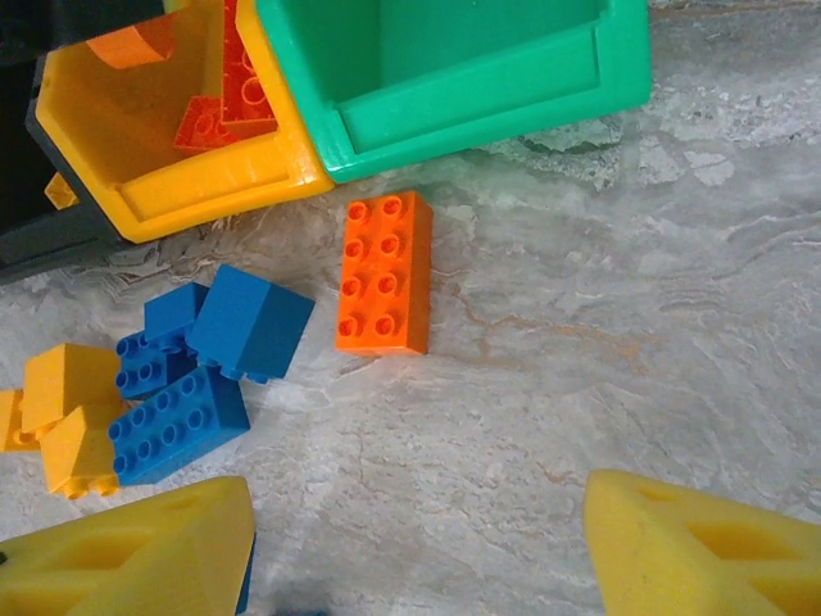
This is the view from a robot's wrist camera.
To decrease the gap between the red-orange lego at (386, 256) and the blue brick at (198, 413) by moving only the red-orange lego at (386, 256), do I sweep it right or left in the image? left
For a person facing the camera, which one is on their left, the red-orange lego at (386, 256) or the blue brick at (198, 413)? the red-orange lego
